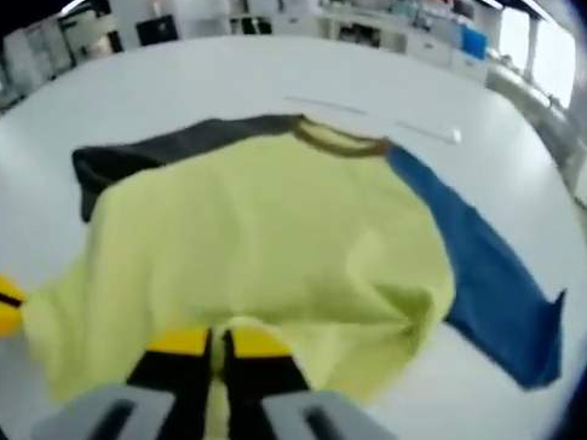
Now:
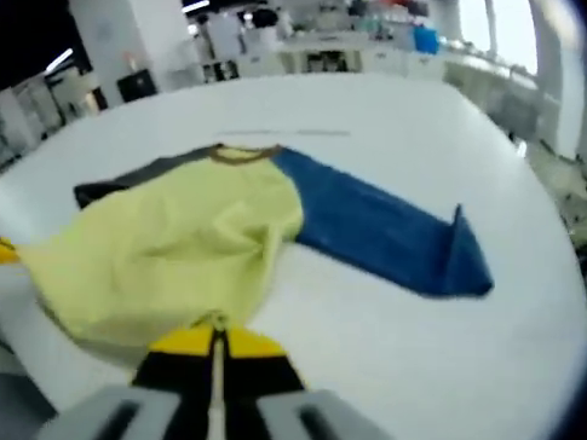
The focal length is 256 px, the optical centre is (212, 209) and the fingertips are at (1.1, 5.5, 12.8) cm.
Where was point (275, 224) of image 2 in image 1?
[431, 295]
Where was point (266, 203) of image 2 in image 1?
[408, 244]
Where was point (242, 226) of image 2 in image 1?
[381, 282]
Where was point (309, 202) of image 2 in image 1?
[453, 255]
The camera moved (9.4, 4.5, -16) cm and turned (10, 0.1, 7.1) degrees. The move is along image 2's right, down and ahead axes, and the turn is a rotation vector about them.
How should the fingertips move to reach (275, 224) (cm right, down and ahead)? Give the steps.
Same point in image 1: (431, 295)
Lens distortion: too large to triangulate
Depth by eye ≈ 27.8 cm
Right of the camera = (x - centre x) * depth / focal length = (275 - 212) * 27.8 / 256 = 6.8 cm
Down from the camera = (y - centre y) * depth / focal length = (224 - 209) * 27.8 / 256 = 1.6 cm
From the fingertips = (right, down, depth) - fingertips = (6.8, 1.6, 27.8) - (1.1, 5.5, 12.8) = (5.7, -3.9, 15.0) cm
Would closing now pinch that exact spot? no
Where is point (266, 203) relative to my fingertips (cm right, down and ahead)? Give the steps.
Same point in image 1: (408, 244)
Lens distortion: too large to triangulate
Depth by eye ≈ 31.7 cm
Right of the camera = (x - centre x) * depth / focal length = (266 - 212) * 31.7 / 256 = 6.7 cm
Down from the camera = (y - centre y) * depth / focal length = (203 - 209) * 31.7 / 256 = -0.7 cm
From the fingertips = (right, down, depth) - fingertips = (6.7, -0.7, 31.7) - (1.1, 5.5, 12.8) = (5.6, -6.2, 18.9) cm
Would closing now pinch that exact spot? no
